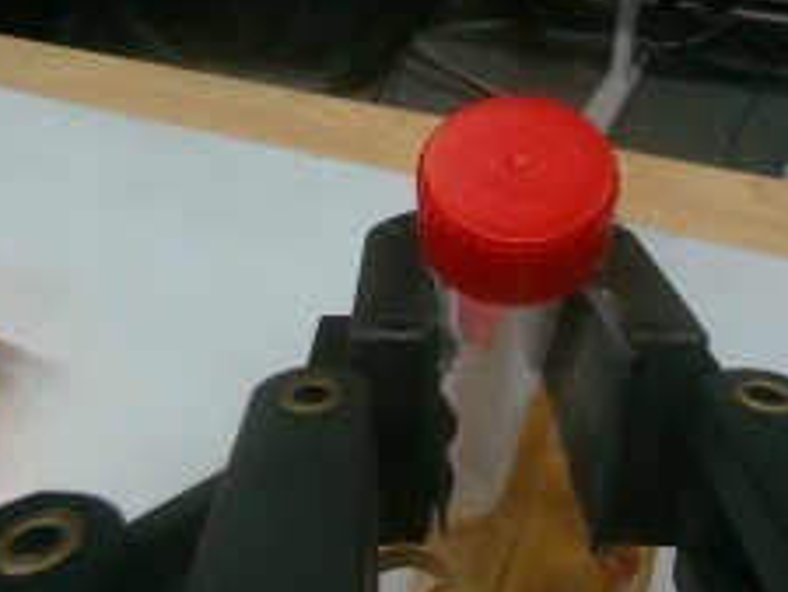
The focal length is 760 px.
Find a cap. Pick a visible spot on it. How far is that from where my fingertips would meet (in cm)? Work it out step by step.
Where the fingertips would meet: pixel (479, 281), depth ~ 11.2 cm
Cap: pixel (516, 176), depth ~ 6.5 cm
Ahead = object depth - fingertip depth = 6.5 - 11.2 = -4.7 cm
Right of the fingertips ~ 0.0 cm
Down from the fingertips ~ -1.2 cm
Total distance = sqrt(ahead**2 + right**2 + down**2) = sqrt((-4.7)**2 + 0.0**2 + (-1.2)**2) = 4.9 cm
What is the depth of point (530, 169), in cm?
6.6
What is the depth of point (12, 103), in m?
0.51
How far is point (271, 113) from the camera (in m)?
0.52
